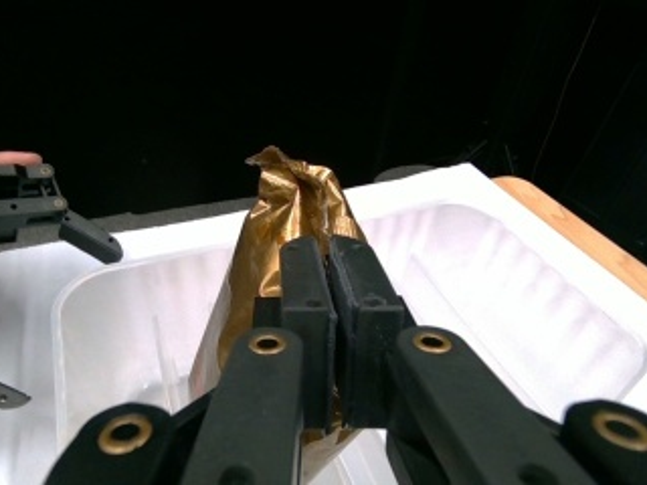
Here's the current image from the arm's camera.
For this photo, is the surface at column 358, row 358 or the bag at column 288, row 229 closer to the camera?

surface at column 358, row 358

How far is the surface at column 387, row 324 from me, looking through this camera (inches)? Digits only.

3.1

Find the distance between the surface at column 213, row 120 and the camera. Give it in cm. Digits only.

103.6

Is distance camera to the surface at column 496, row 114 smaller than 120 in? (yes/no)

Yes

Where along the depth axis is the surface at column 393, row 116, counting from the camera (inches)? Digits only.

49.2

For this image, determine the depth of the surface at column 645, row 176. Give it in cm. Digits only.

131.3

